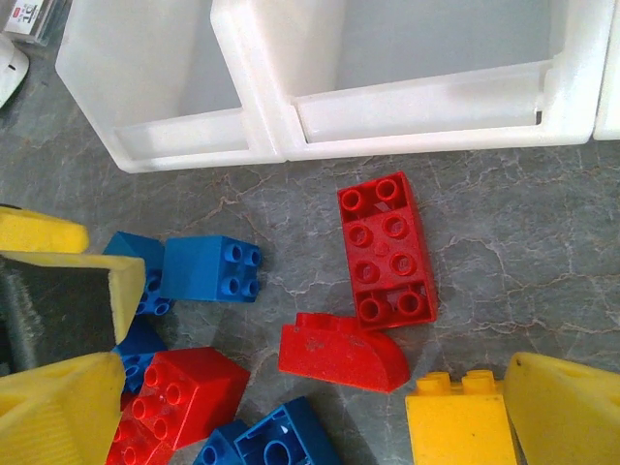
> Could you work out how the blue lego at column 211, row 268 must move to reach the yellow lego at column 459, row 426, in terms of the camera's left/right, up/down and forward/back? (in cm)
right 9.7, down 4.5 and back 6.1
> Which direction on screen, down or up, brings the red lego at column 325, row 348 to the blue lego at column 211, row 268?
up
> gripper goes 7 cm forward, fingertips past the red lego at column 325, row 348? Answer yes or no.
Yes
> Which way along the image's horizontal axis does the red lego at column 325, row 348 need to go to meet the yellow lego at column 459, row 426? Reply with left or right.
right
